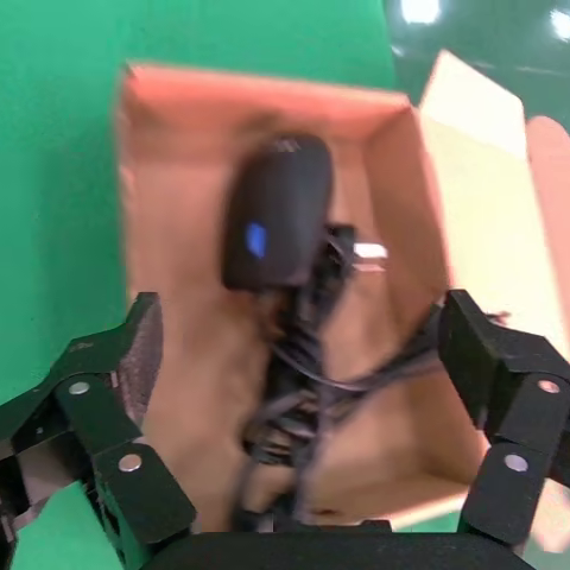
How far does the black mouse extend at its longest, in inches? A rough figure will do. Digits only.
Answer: 3
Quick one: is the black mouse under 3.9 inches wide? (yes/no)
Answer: yes
